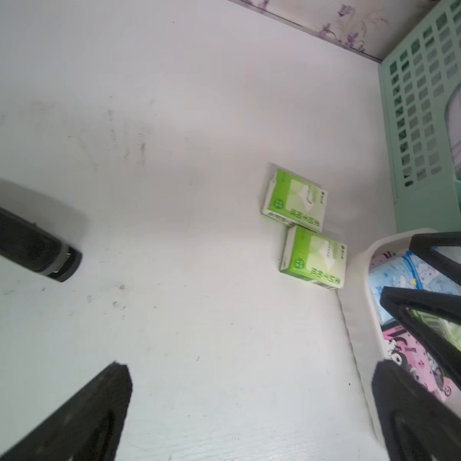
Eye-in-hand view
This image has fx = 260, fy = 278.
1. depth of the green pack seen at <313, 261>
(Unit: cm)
Close to 29.8 cm.
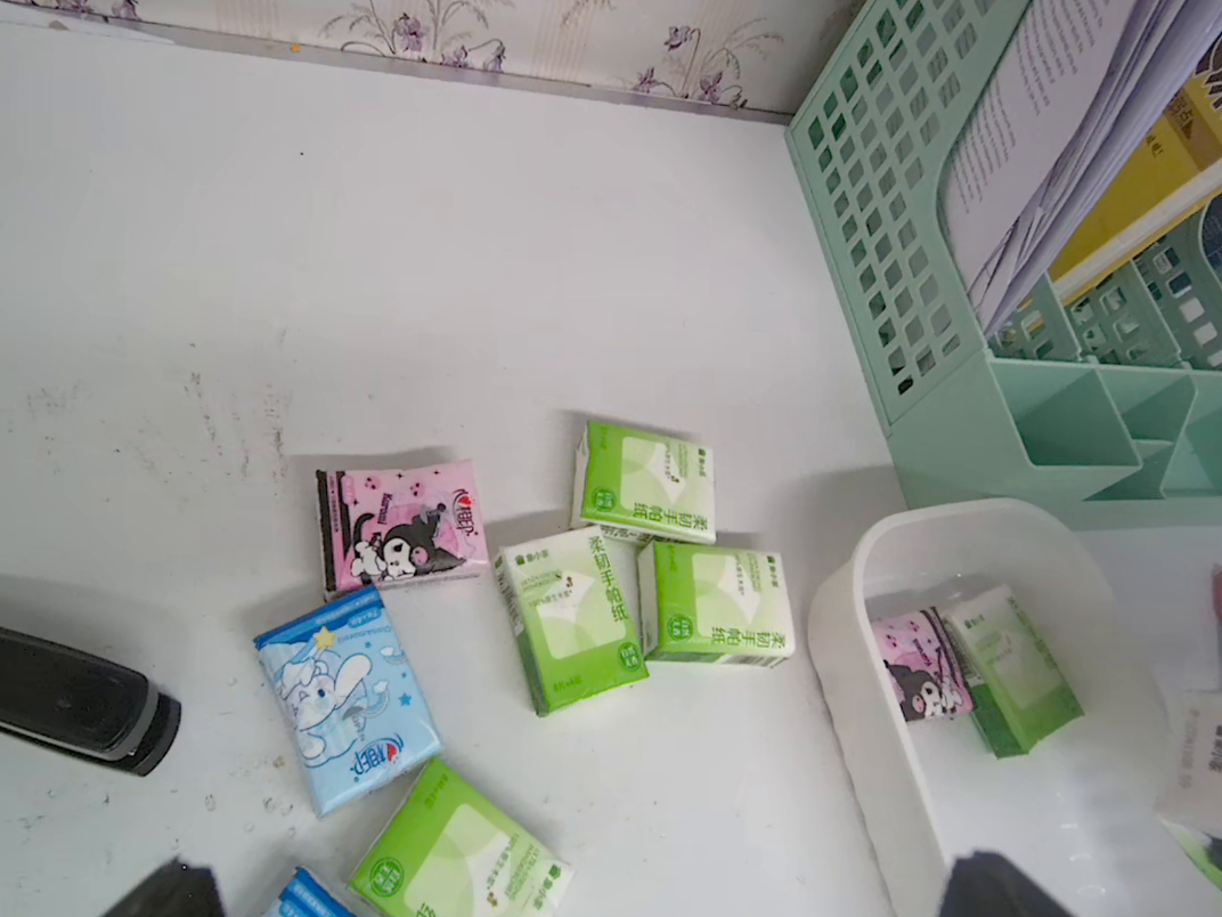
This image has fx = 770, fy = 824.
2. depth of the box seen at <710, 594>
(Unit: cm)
Close to 38.1 cm.
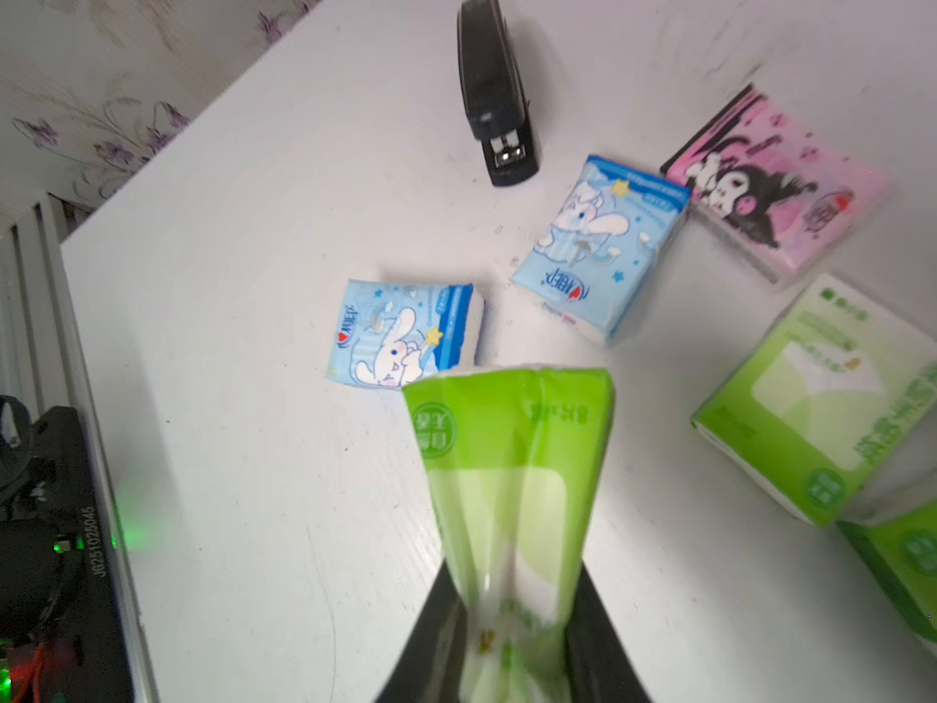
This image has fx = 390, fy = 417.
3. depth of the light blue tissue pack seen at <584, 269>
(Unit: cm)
Close to 17.6 cm.
